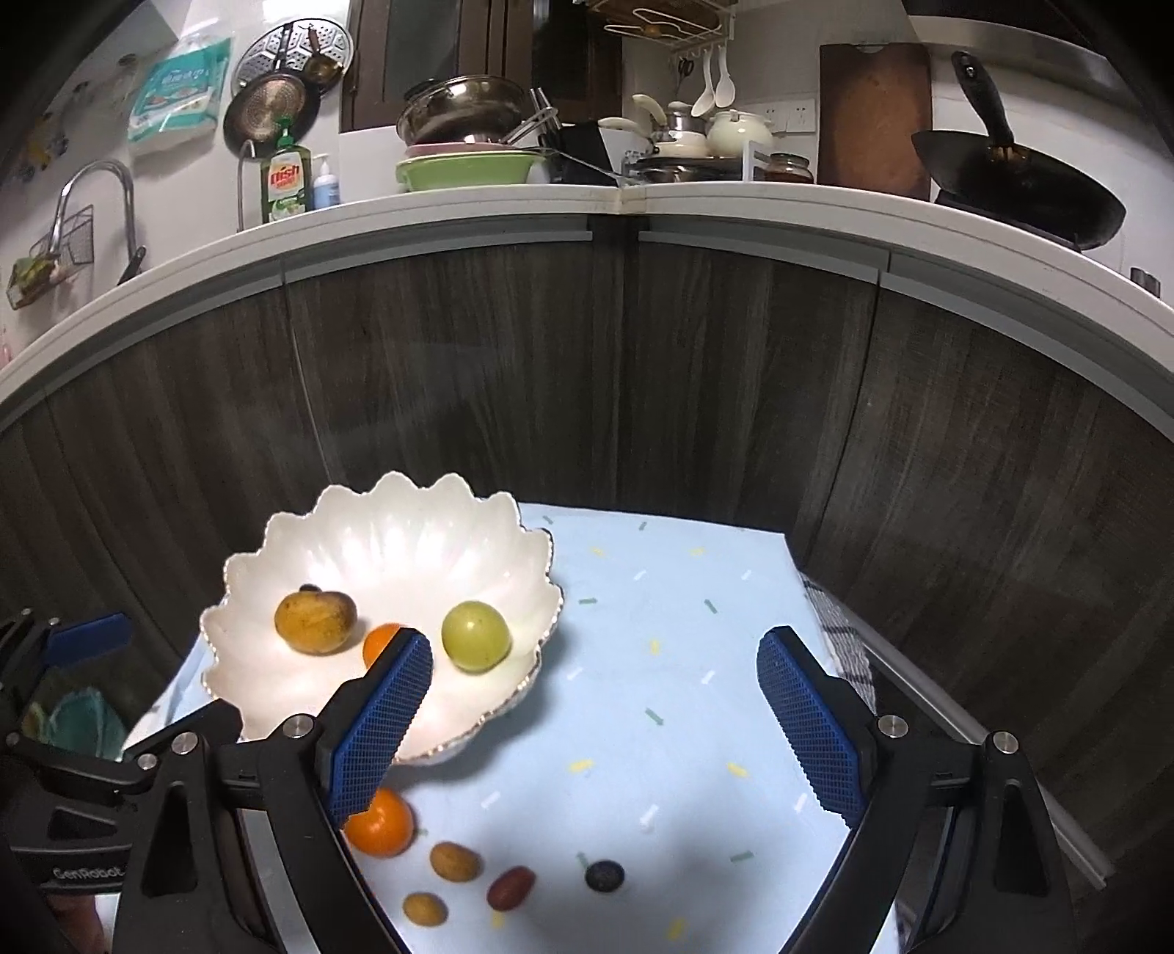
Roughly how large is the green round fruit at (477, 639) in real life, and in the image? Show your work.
True size: about 4.8 cm
Opposite edges: (455, 607), (495, 665)
Size in the image = sqrt((495 - 455)^2 + (665 - 607)^2) = 70 px
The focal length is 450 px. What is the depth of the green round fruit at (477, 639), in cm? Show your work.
Depth = focal length * true size / size in the image = 450 * 4.8 / 70 = 30.9 cm
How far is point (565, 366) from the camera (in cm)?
61.9
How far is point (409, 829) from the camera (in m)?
0.196
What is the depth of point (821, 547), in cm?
42.0
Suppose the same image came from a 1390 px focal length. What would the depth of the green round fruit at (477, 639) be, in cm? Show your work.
Depth = focal length * true size / size in the image = 1390 * 4.8 / 70 = 95.3 cm
